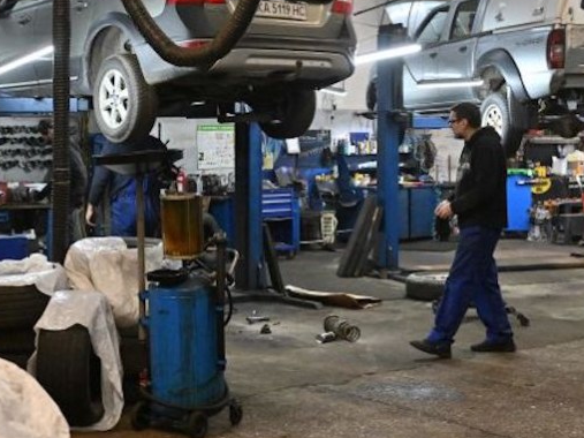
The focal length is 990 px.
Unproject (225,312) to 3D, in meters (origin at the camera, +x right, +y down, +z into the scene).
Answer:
(-0.33, 0.46, 4.89)

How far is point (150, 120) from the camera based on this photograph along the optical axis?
6960 millimetres

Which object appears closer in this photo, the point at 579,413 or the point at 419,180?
the point at 579,413

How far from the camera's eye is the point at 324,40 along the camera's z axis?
23.3 ft

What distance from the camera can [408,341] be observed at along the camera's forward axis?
7.20 meters

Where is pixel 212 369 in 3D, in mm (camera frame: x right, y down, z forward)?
(-377, 711, 4672)

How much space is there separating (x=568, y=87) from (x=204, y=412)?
6.52 meters

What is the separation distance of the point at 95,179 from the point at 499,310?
360cm

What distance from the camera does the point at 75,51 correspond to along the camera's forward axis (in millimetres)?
7516

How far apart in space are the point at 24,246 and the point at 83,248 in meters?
0.98

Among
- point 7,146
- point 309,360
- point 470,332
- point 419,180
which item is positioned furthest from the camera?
point 419,180

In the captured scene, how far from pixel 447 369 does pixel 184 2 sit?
9.43ft

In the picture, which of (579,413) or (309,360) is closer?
(579,413)

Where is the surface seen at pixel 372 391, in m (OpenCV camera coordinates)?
(0.45, 0.97, 5.63)

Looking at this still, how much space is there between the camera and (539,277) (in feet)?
36.1

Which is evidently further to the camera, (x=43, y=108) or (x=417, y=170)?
(x=417, y=170)

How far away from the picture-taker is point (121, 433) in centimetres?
464

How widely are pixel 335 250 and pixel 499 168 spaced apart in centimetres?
772

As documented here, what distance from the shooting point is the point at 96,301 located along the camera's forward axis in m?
4.74

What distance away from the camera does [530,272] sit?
11.4m

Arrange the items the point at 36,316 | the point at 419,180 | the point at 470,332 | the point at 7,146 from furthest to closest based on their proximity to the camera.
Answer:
1. the point at 419,180
2. the point at 7,146
3. the point at 470,332
4. the point at 36,316

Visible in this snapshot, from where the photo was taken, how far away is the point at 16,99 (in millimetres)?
7771

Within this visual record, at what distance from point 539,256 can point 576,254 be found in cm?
78
